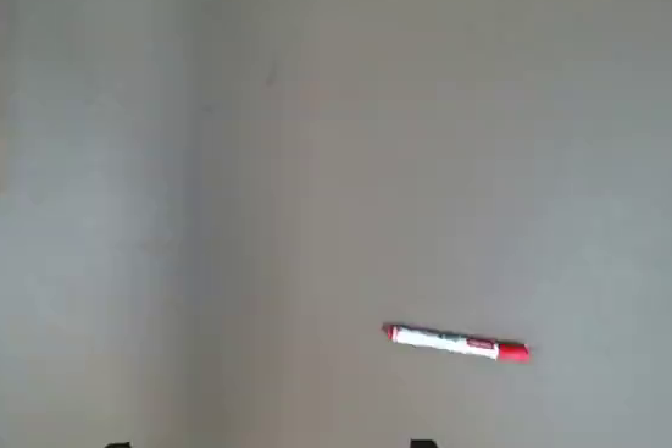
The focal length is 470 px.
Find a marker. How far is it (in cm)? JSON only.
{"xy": [399, 333], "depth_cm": 50.5}
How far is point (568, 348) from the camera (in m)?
0.484
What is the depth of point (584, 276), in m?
0.461
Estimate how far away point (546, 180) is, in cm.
44.3
